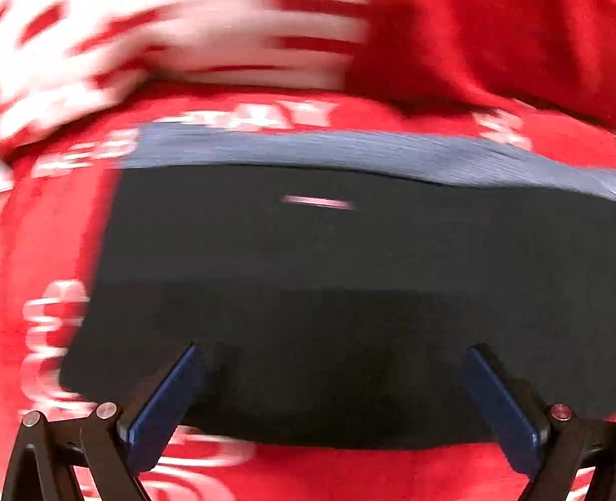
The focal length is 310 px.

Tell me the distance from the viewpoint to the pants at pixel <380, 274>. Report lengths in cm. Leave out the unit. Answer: 17.0
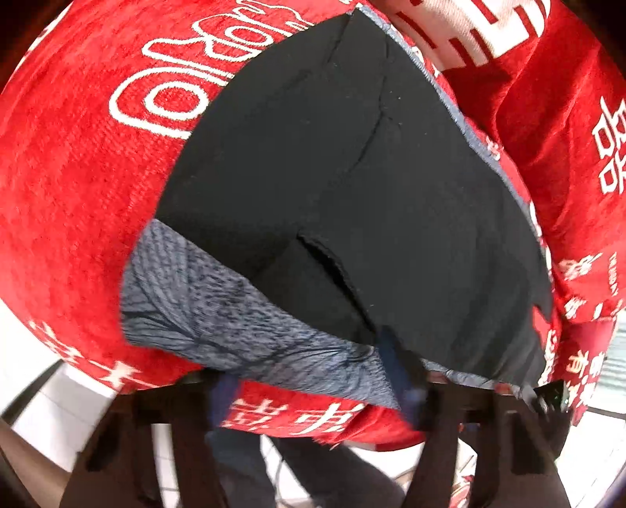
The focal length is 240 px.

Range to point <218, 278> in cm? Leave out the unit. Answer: 8.2
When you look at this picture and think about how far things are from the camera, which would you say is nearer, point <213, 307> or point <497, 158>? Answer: point <213, 307>
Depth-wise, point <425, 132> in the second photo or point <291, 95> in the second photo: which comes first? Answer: point <291, 95> in the second photo
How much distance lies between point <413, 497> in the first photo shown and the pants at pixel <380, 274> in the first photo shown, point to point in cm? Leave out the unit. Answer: 13.2
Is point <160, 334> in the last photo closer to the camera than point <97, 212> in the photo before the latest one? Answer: Yep
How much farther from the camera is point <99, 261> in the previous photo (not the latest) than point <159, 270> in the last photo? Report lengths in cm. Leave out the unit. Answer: 10.1
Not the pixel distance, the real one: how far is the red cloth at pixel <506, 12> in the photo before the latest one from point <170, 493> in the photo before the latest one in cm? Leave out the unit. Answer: 37.8
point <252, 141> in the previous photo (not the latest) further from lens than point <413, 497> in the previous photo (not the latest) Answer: Yep
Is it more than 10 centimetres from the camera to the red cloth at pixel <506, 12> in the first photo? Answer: Yep
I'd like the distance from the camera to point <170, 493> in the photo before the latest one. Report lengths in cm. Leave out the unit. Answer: 12.2
